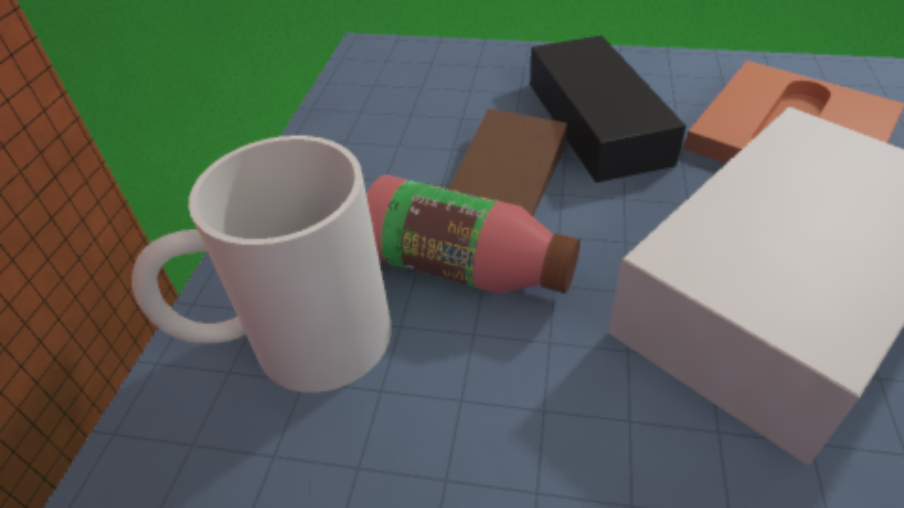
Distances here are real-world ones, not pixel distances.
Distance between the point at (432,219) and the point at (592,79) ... 19 centimeters
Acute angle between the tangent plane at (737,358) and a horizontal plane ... 90°
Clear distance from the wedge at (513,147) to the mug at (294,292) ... 7 centimeters
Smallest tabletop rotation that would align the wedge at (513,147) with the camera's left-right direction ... 68°
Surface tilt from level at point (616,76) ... 0°
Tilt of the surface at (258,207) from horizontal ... 90°
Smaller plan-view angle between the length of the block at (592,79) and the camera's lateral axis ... 76°
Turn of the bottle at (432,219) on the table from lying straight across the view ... 23°
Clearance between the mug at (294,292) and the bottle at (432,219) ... 1 centimeter
